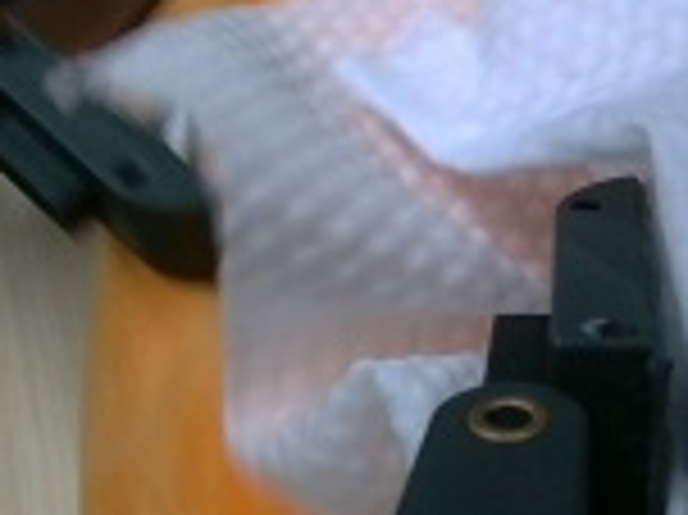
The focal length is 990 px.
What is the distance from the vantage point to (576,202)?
9.4 centimetres

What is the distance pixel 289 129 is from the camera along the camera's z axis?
0.378 ft

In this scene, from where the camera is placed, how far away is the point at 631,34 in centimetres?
10.7

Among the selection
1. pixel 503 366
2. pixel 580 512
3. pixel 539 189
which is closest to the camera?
pixel 580 512

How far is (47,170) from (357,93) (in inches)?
1.89

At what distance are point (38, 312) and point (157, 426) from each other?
0.589 ft

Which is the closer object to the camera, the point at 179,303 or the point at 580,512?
the point at 580,512

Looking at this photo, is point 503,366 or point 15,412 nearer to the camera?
point 503,366

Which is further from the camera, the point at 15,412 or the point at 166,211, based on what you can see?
the point at 15,412

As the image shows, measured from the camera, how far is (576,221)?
91mm

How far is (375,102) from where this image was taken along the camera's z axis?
0.12 meters

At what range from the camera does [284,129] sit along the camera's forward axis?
0.379ft

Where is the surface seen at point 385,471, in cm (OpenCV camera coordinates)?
(0.5, 2.2, 10.5)

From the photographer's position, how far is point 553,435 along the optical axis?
66 millimetres

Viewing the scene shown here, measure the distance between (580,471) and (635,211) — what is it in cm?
3.6

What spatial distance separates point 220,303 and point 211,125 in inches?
0.80

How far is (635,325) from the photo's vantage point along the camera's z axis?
2.84 inches

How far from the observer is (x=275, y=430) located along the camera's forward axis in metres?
0.11

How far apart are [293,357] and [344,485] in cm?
1.6

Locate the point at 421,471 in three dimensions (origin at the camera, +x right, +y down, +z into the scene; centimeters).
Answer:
(0.5, 1.4, 6.5)

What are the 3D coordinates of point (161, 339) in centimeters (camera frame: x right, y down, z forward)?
(-2.0, 0.9, 12.4)

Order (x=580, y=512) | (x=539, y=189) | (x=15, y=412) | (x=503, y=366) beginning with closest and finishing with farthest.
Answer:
(x=580, y=512) < (x=503, y=366) < (x=539, y=189) < (x=15, y=412)
